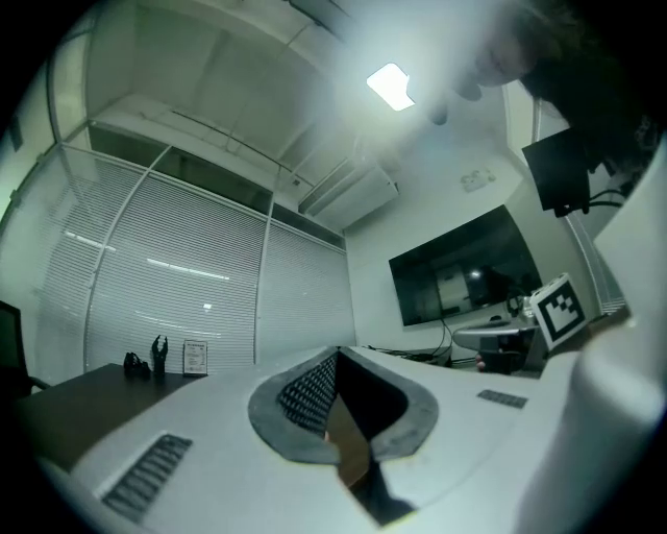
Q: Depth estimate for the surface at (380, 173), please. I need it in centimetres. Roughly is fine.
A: 160 centimetres
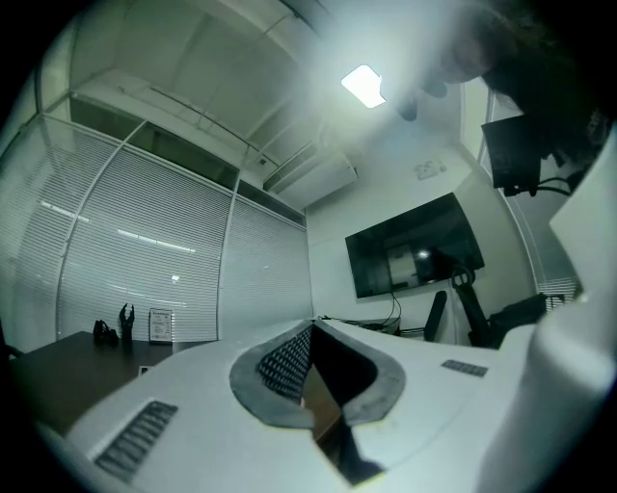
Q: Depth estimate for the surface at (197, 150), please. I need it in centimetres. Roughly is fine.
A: 123 centimetres
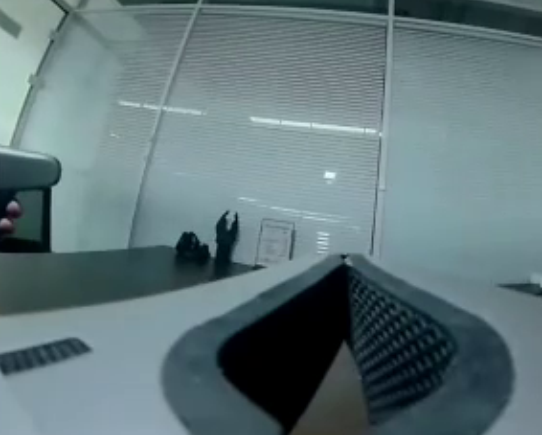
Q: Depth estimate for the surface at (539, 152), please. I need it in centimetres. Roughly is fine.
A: 114 centimetres
